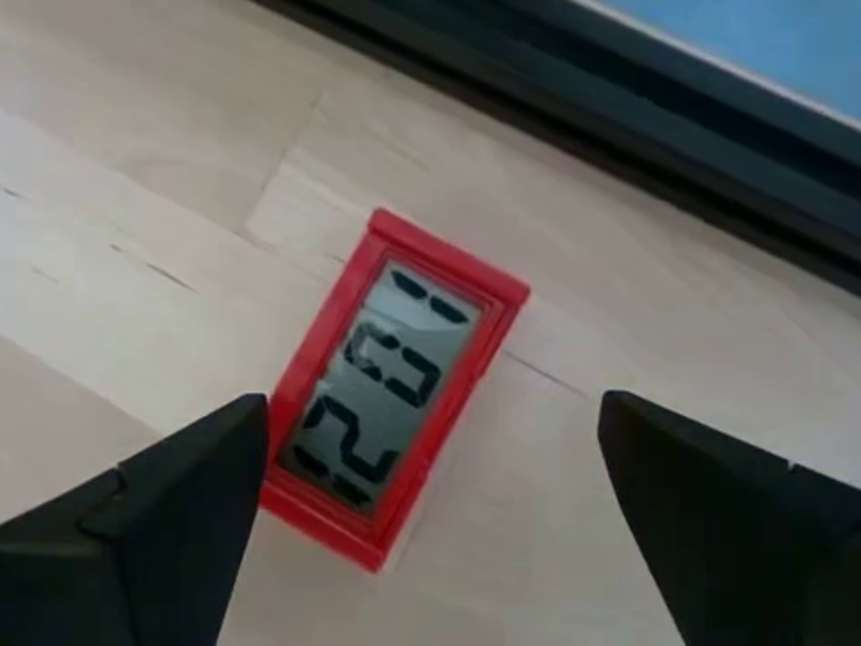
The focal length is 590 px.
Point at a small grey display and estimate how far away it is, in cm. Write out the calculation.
Location: (379, 386)
Edge pixels: (321, 487), (437, 285)
Apparent span = √((437 - 321)² + (487 - 285)²) = 233 px
Real span ≈ 4.6 cm
Depth = focal length · real span / apparent span = 590 · 4.6 / 233 = 11.6 cm
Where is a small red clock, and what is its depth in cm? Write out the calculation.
Location: (422, 305)
Edge pixels: (301, 528), (453, 247)
Apparent span = √((453 - 301)² + (528 - 247)²) = 319 px
Real span ≈ 6.2 cm
Depth = focal length · real span / apparent span = 590 · 6.2 / 319 = 11.5 cm
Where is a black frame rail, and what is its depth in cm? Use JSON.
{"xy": [766, 167], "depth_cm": 11.8}
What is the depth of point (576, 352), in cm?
12.6
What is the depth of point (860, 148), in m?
0.115
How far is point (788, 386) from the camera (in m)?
0.122
